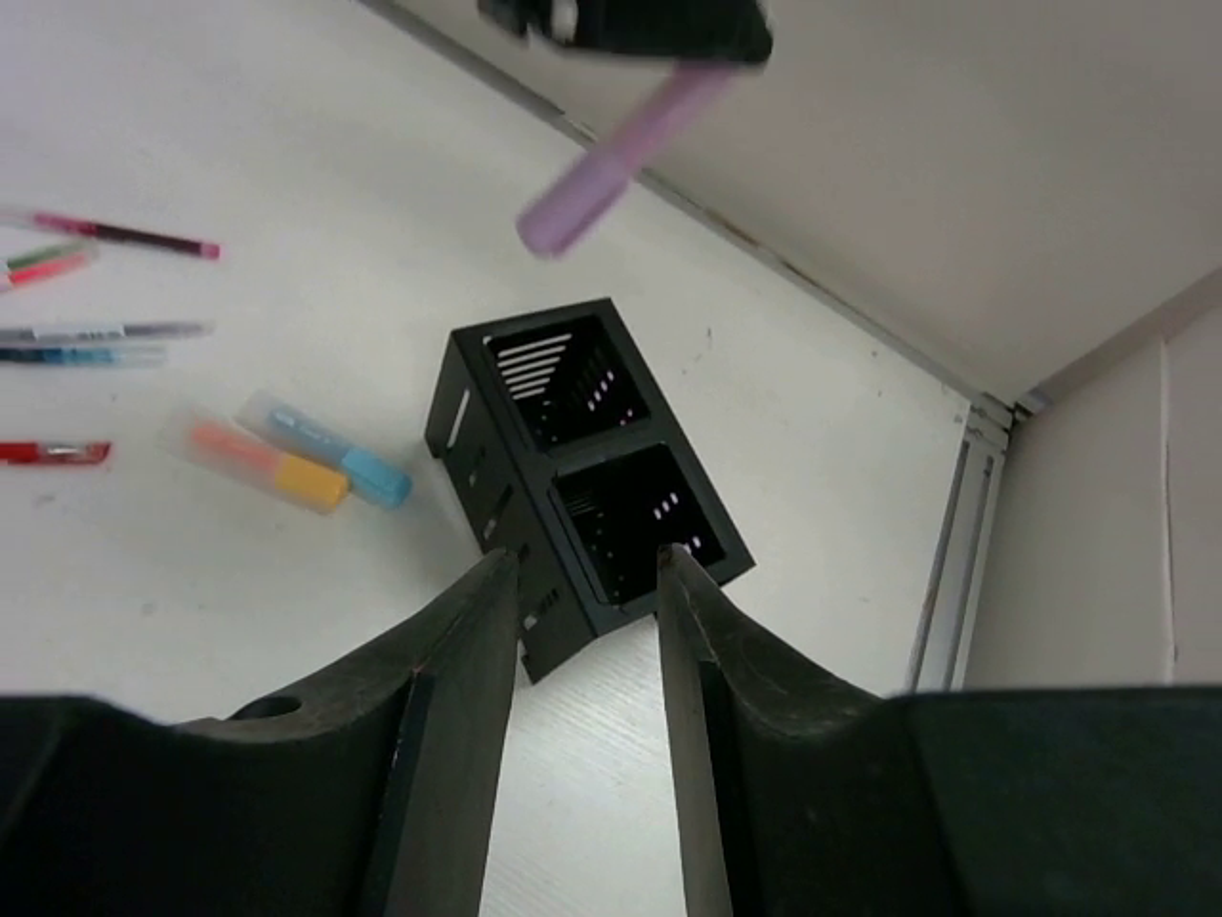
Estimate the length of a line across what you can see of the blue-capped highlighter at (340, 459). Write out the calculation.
Physical size ≈ 12.3 cm
Edges: (246, 404), (406, 498)
Size in pixels = √((406 − 246)² + (498 − 404)²) = 186 px
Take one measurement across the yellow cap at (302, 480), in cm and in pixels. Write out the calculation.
Physical size ≈ 4.5 cm
Edges: (277, 469), (341, 497)
Size in pixels = √((341 − 277)² + (497 − 469)²) = 70 px
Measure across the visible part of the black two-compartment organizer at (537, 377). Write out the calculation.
Physical size ≈ 18.3 cm
Edges: (491, 323), (640, 615)
Size in pixels = √((640 − 491)² + (615 − 323)²) = 328 px
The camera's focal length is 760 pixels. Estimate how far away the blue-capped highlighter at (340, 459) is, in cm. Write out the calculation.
Distance = focal length × physical size / size in pixels = 760 × 12.3 / 186 = 50.3 cm
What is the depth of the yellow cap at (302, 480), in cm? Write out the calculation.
Distance = focal length × physical size / size in pixels = 760 × 4.5 / 70 = 48.9 cm
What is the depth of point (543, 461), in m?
0.404
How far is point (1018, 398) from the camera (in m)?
0.768
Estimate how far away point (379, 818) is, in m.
0.061
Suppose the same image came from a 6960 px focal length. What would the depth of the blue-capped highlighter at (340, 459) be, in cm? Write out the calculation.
Distance = focal length × physical size / size in pixels = 6960 × 12.3 / 186 = 460.3 cm
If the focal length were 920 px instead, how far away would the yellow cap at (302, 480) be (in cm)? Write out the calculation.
Distance = focal length × physical size / size in pixels = 920 × 4.5 / 70 = 59.1 cm
